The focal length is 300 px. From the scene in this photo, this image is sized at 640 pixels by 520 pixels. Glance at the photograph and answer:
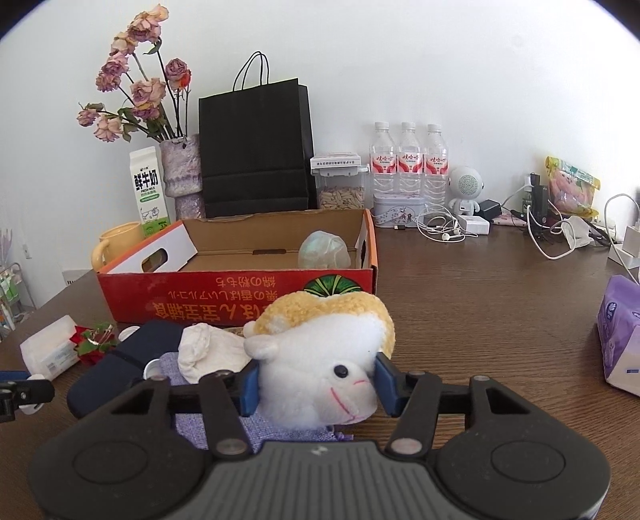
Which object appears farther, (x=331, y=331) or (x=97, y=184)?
(x=97, y=184)

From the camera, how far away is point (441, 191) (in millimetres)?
626

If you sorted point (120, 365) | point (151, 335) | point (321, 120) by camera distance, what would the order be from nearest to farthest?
point (120, 365) < point (151, 335) < point (321, 120)

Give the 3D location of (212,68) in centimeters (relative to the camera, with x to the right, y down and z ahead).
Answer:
(-28.7, -58.6, 59.0)

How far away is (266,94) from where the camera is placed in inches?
20.83

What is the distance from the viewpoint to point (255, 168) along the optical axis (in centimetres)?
60.6

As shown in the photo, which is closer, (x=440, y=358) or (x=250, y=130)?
(x=440, y=358)

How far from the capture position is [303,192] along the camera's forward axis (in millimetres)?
612

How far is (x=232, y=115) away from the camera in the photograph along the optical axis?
0.561 m

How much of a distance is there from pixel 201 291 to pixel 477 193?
0.620 meters

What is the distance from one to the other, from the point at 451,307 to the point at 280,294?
0.194 meters

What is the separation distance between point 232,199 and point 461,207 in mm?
536

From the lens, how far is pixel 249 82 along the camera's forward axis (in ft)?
1.957

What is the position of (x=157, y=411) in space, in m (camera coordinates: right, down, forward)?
(-0.044, 0.033, 0.067)

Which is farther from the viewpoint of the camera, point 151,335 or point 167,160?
point 167,160

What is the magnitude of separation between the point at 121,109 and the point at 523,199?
1055 millimetres

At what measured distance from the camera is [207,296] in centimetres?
28.1

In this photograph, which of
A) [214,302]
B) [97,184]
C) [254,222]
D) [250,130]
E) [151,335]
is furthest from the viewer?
[97,184]

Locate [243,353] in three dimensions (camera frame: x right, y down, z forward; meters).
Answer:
(-0.060, 0.051, 0.224)

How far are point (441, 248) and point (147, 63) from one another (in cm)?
95.1

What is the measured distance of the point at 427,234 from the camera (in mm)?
550

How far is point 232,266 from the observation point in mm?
460

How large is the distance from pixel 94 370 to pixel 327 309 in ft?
0.733
